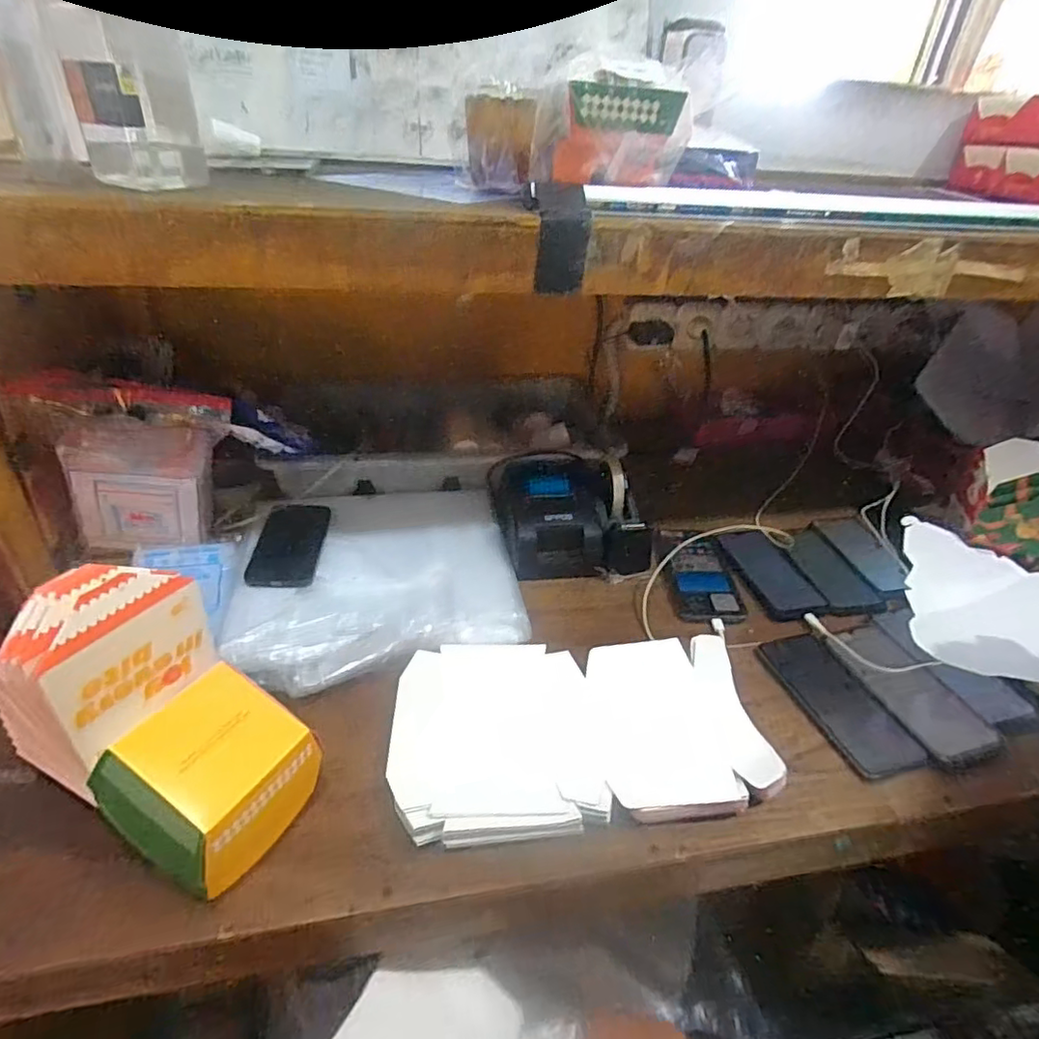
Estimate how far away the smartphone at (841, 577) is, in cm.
76.3
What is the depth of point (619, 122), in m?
0.540
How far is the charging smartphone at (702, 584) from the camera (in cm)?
76.3
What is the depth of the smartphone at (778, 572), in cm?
76.8
